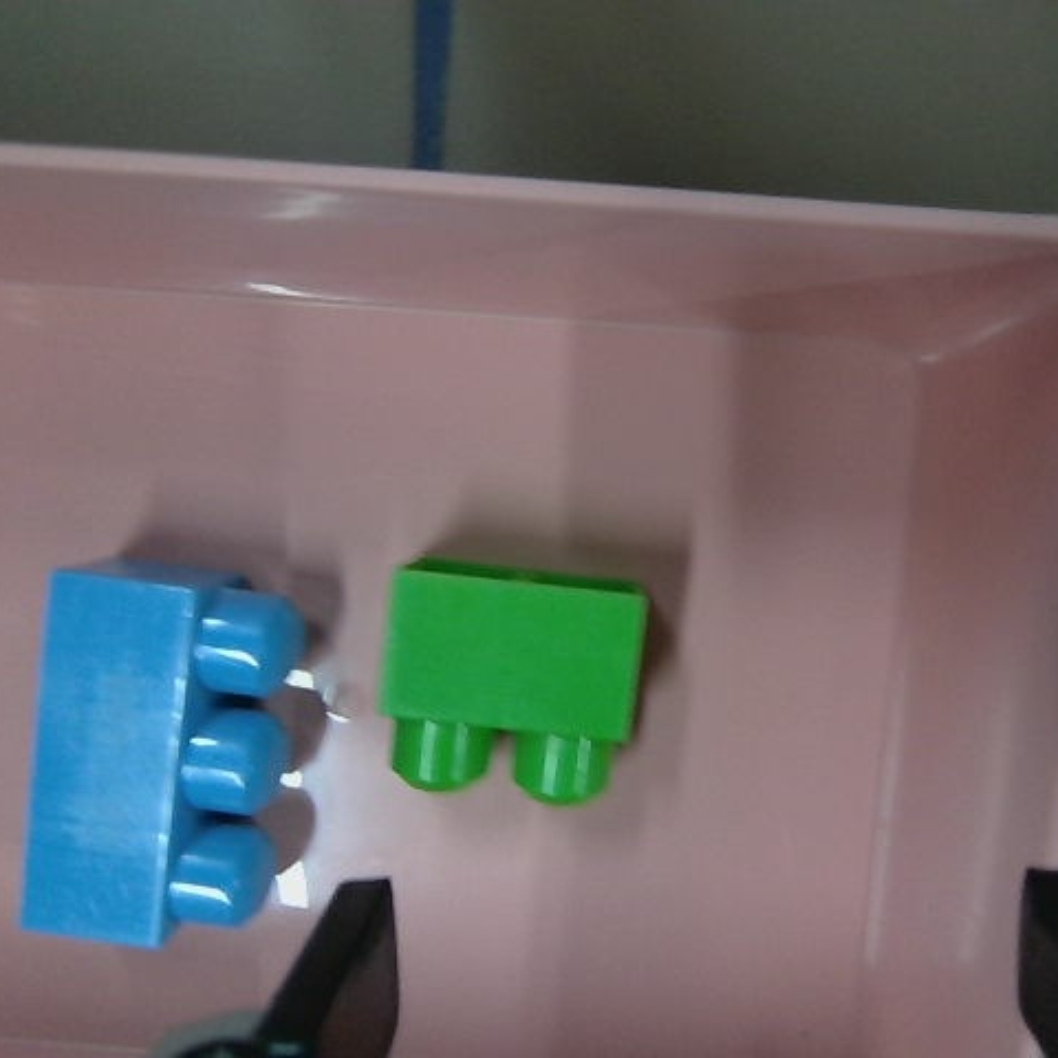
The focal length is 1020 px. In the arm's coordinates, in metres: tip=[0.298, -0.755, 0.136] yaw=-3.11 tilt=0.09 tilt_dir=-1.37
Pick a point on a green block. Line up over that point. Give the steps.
Green block: pixel (521, 651)
Where the gripper would land: (678, 732)
Error right in the image: about -0.040 m
Error up in the image: about 0.028 m
Image right, in the arm's axes = (cos(yaw), sin(yaw)) = (cos(-3.11), sin(-3.11)) = (-1.000, -0.032)
Image up, in the arm's axes = (-sin(yaw), cos(yaw)) = (0.032, -1.000)
Move = error right * image right + error up * image up = -0.040 * (-1.000, -0.032) + 0.028 * (0.032, -1.000) = (0.041, -0.027) m
New position = tip + move = (0.298, -0.755) + (0.041, -0.027) = (0.339, -0.782) m
Length of the move = sqrt(0.041^2 + (-0.027)^2) = 0.049 m
Lined up before moving (within 0.02 m)? 0.049 >= 0.02, so no
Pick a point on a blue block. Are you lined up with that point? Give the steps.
Blue block: pixel (159, 761)
Where the gripper would land: (678, 732)
Error right in the image: about -0.131 m
Error up in the image: about 0.002 m
Image right, in the arm's axes = (cos(yaw), sin(yaw)) = (cos(-3.11), sin(-3.11)) = (-1.000, -0.032)
Image up, in the arm's axes = (-sin(yaw), cos(yaw)) = (0.032, -1.000)
Move = error right * image right + error up * image up = -0.131 * (-1.000, -0.032) + 0.002 * (0.032, -1.000) = (0.131, 0.002) m
New position = tip + move = (0.298, -0.755) + (0.131, 0.002) = (0.429, -0.753) m
Length of the move = sqrt(0.131^2 + 0.002^2) = 0.131 m
Lined up (within 0.02 m)? 0.131 >= 0.02, so no
